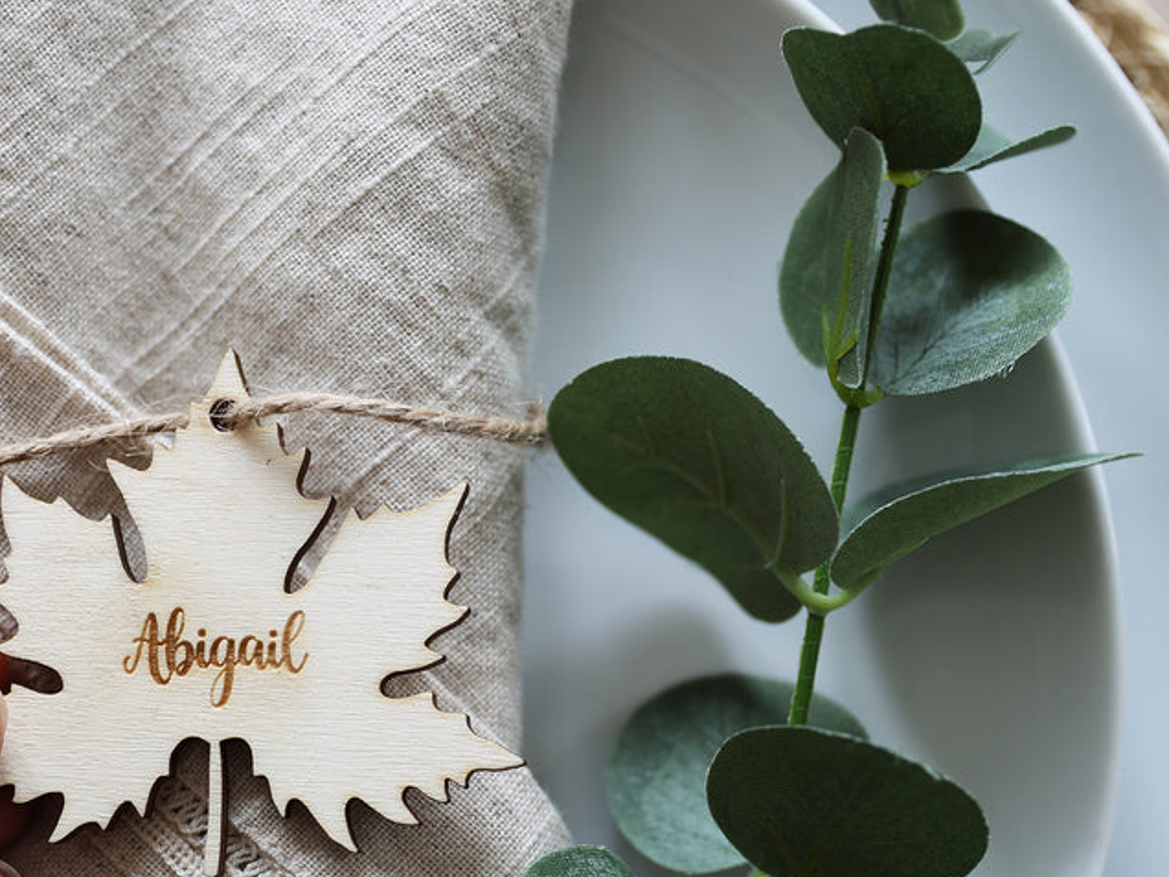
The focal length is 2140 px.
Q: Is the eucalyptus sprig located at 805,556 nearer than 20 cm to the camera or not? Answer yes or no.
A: No.
